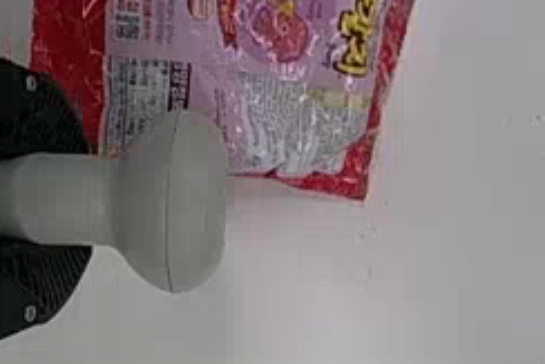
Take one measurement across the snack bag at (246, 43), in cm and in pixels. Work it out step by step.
Physical size ≈ 21.3 cm
Edge pixels: (37, 5), (389, 69)
Apparent size = √((389 − 37)² + (69 − 5)²) = 358 px
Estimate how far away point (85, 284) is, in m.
0.28
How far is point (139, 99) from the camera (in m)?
0.23
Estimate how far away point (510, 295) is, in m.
0.42
